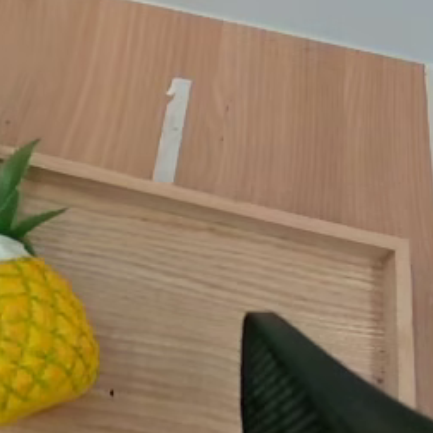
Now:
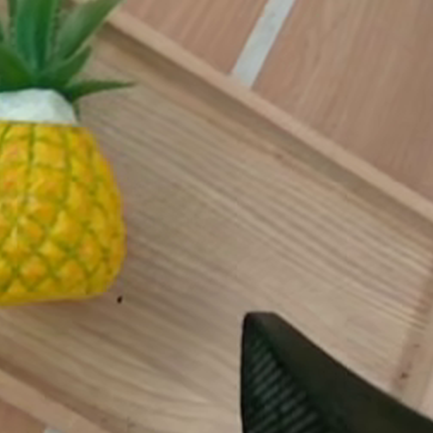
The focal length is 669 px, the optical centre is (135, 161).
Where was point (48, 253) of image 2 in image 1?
[30, 364]
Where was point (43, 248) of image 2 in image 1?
[24, 361]
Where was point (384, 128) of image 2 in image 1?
[295, 178]
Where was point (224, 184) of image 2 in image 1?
[172, 268]
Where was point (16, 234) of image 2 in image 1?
out of view
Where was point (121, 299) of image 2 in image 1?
[113, 392]
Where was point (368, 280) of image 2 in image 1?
[321, 309]
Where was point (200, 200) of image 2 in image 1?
[156, 287]
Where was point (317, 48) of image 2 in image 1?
[218, 133]
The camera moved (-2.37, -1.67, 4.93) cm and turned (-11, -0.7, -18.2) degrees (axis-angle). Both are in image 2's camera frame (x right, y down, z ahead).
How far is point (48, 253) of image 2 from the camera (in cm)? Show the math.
In image 1: (30, 364)
Lens distortion: small
With the camera's turn undone = (30, 364) rotated by (11, 0.7, 18.2) degrees = (5, 192)
Disparity in y = 192 − 253 = -61 px
Pixels from centre = 192 − 161 = 31 px
Depth = (focal length × move down − pixels from centre × move ahead) / disparity = (669 × (-1.67) − 31 × 4.93) / (-61) = (-1117.23 − 152.83) / (-61) = -1270.06 / (-61) = 20.8 cm
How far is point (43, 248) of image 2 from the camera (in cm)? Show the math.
In image 1: (24, 361)
Lens distortion: small
With the camera's turn undone = (24, 361) rotated by (11, 0.7, 18.2) degrees = (1, 188)
Disparity in y = 188 − 248 = -60 px
Pixels from centre = 188 − 161 = 27 px
Depth = (focal length × move down − pixels from centre × move ahead) / disparity = (669 × (-1.67) − 27 × 4.93) / (-60) = (-1117.23 − 133.11) / (-60) = -1250.34 / (-60) = 20.8 cm
